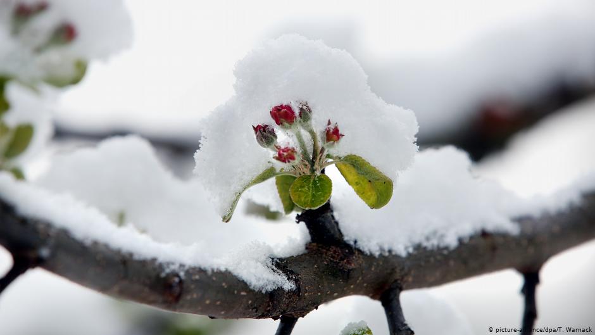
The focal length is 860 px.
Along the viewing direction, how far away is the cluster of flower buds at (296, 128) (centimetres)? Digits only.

26.3

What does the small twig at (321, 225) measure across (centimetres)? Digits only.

1.2

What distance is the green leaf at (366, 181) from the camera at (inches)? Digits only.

10.8

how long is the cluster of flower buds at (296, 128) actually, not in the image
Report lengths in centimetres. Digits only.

2.8

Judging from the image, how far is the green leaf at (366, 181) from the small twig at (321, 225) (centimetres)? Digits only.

2.6

